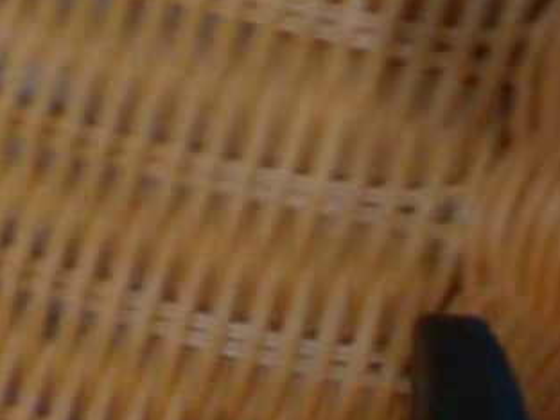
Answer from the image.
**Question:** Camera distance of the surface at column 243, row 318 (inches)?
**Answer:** 6.5 inches from the camera.

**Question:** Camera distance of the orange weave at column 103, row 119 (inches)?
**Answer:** 6.5 inches from the camera.

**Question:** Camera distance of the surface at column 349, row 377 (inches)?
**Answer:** 6.4 inches from the camera.

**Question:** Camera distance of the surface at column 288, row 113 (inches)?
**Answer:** 6.3 inches from the camera.

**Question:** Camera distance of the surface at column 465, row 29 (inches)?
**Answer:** 6.0 inches from the camera.

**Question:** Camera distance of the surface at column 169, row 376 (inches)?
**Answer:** 6.6 inches from the camera.

